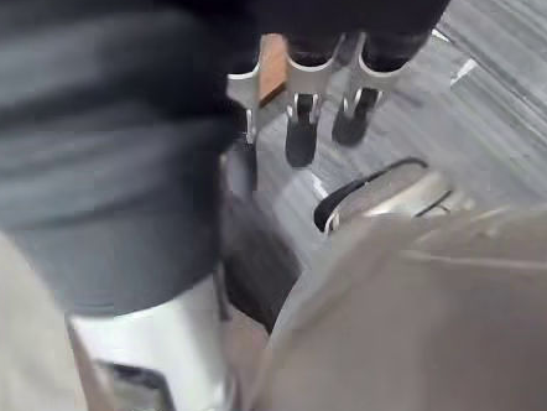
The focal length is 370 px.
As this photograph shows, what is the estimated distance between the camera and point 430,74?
0.603 meters

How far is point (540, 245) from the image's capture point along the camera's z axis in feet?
0.266

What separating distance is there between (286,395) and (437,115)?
57.5 cm

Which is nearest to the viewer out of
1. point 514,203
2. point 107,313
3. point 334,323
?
point 107,313

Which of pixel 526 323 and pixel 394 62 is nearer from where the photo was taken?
pixel 526 323

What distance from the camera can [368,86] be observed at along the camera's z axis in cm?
13.9

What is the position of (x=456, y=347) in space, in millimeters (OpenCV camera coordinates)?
(33, 26, 69)

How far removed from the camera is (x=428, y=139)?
0.578 m

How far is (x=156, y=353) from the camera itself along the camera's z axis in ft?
0.205

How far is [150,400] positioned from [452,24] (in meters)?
0.704

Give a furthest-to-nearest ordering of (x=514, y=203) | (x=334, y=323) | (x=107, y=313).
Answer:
(x=514, y=203)
(x=334, y=323)
(x=107, y=313)

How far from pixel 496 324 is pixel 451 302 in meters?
0.026

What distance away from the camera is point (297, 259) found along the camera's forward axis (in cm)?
60.7

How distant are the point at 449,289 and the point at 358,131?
0.277 feet

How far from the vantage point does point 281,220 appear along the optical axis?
25.07 inches

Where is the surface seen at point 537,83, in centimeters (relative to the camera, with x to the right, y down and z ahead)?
(37.3, -17.3, 54.4)

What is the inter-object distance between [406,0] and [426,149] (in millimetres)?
536

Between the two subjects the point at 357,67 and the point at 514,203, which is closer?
the point at 357,67

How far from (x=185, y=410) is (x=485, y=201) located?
0.557 metres

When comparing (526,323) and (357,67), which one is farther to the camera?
(357,67)

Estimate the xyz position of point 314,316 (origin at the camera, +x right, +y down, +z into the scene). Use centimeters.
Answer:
(1.3, 3.6, 12.2)

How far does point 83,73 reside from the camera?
4.4cm

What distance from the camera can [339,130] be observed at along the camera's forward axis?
6.76 inches
